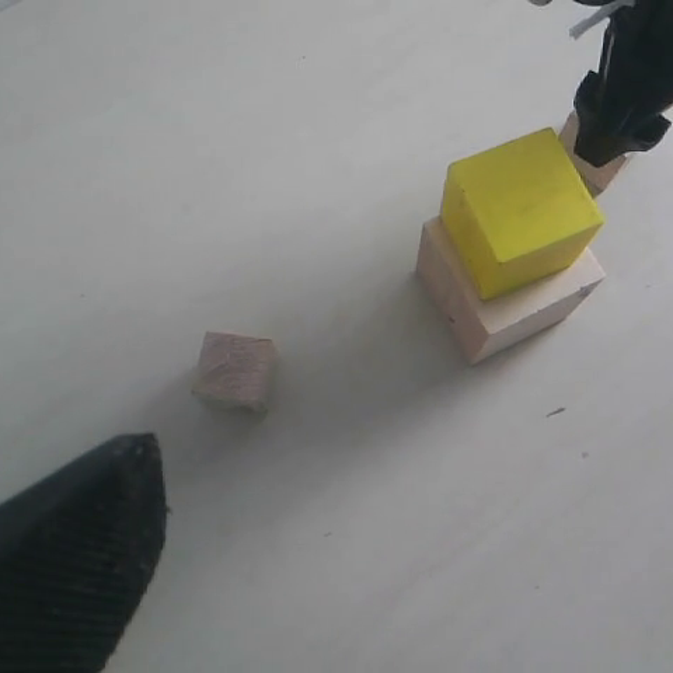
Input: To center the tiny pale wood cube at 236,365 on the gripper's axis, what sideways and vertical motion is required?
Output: left by 12.0 cm / down by 10.4 cm
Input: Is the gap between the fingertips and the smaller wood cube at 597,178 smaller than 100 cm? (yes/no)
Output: yes
